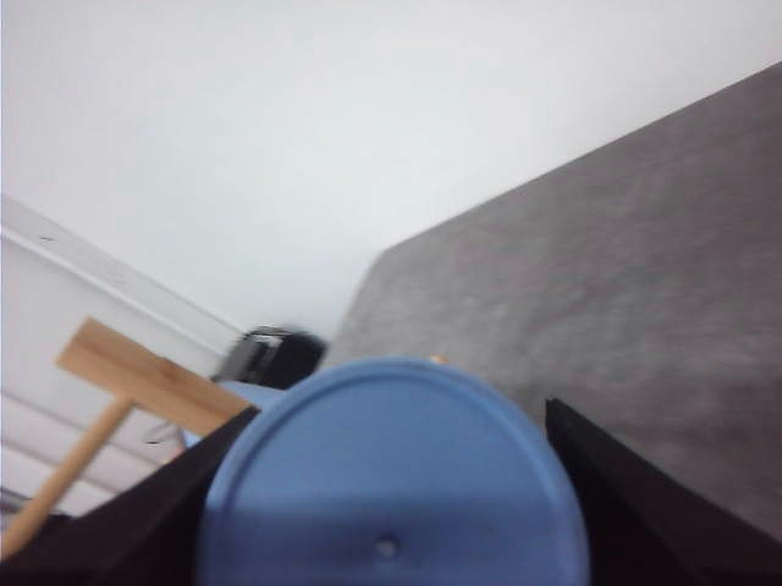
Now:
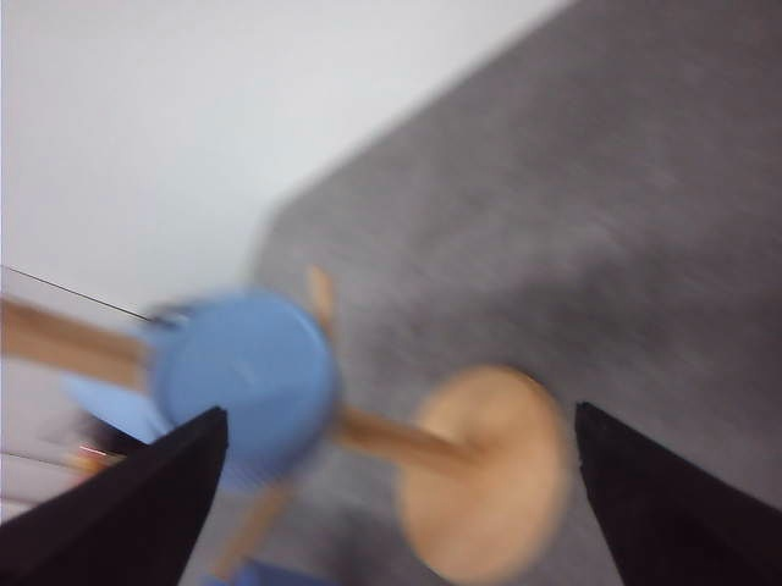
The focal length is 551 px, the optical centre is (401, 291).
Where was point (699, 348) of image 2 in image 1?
out of view
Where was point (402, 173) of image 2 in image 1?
[512, 246]
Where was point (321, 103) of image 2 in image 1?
[439, 168]
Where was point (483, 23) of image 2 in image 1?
[616, 109]
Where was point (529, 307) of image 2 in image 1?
[648, 419]
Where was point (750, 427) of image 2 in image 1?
out of view
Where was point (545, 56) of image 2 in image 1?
[682, 150]
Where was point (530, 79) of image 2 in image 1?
[664, 172]
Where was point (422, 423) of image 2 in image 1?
hidden
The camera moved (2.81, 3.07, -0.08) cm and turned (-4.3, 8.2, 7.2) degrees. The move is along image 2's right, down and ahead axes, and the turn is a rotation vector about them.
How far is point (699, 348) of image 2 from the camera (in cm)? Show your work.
Same point in image 1: out of view, so can't triangulate
Estimated depth ≈ 31.4 cm
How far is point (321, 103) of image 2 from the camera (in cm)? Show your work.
Same point in image 1: (439, 168)
Lens distortion: small
Corrected for the turn = (439, 168) rotated by (4.3, -8.2, -7.2) degrees = (341, 125)
Shift in y = 125 − 103 = 22 px
Pixels from centre = 125 − 291 = -166 px
Depth = (focal length × move down − pixels from centre × move ahead) / shift = (551 × 3.07 − (-166) × (-0.08)) / 22 = (1691.57 − 13.28) / 22 = 1678.29 / 22 = 76.3 cm
